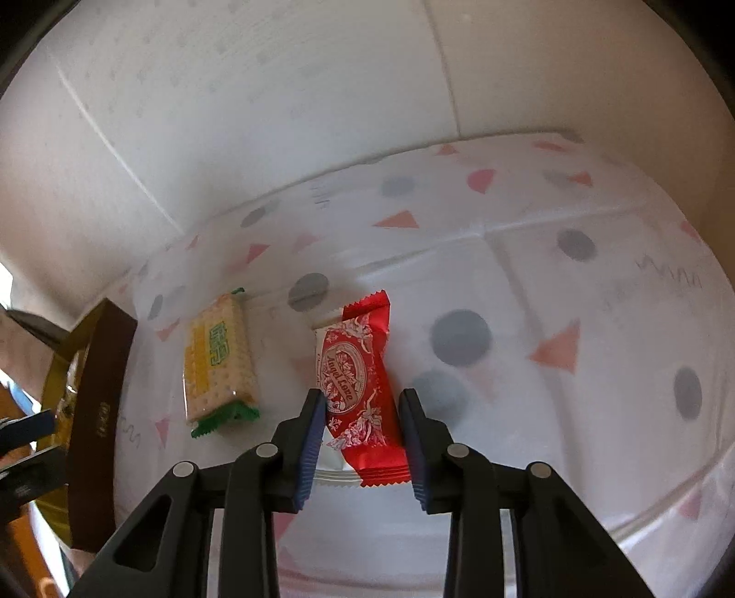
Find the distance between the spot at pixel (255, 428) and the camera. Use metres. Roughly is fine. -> 0.14
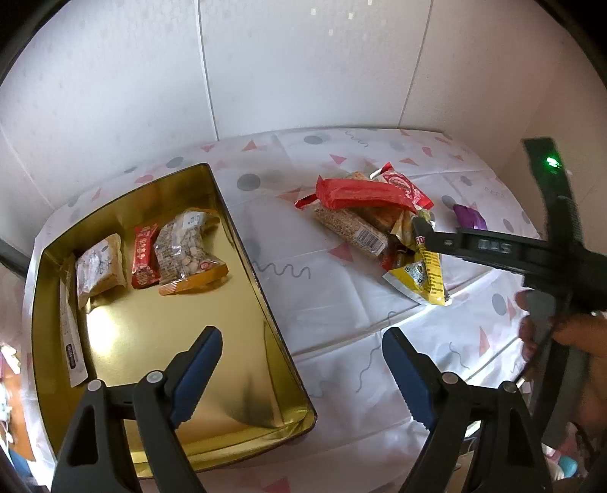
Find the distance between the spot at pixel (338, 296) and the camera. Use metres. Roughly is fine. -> 0.21
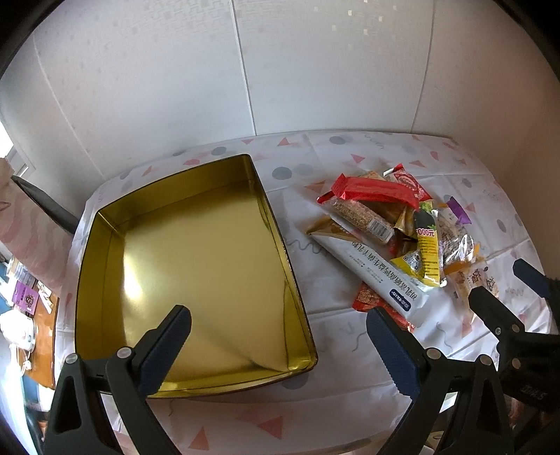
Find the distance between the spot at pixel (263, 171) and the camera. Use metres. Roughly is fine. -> 0.32
